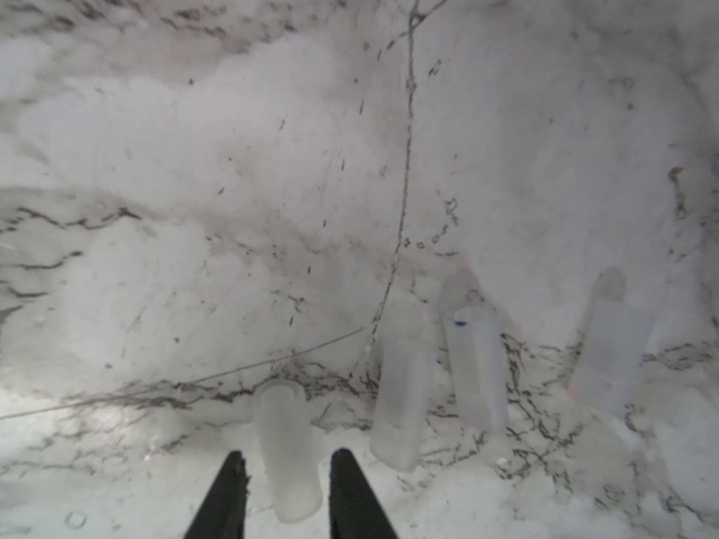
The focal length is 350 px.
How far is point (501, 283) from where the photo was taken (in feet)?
0.427

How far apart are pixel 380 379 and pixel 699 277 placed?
13.3 cm

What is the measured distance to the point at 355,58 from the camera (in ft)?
0.321

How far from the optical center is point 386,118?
104 millimetres

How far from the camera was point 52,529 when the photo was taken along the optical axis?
8.7cm

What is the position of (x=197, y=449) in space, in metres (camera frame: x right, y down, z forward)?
(-0.049, 0.051, 0.099)

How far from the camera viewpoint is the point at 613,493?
0.172 metres

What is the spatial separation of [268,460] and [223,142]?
8.9 centimetres

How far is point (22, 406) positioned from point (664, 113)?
0.217m

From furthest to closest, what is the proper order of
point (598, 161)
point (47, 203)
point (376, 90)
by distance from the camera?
point (598, 161), point (376, 90), point (47, 203)

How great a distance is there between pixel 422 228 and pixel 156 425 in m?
0.097

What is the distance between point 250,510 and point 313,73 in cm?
12.5

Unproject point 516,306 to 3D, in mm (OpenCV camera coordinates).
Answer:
(52, 12, 134)

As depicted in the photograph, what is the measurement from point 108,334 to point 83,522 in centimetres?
5.5

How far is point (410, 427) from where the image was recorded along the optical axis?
0.401 ft

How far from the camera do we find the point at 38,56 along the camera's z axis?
0.227 ft

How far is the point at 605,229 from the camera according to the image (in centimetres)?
14.2

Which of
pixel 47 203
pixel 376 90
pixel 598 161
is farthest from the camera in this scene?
pixel 598 161

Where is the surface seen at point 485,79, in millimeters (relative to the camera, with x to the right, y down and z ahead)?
(35, -52, 114)

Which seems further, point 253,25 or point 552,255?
point 552,255

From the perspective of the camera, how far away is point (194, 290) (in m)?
0.091

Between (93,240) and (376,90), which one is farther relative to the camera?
(376,90)

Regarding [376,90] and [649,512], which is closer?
[376,90]
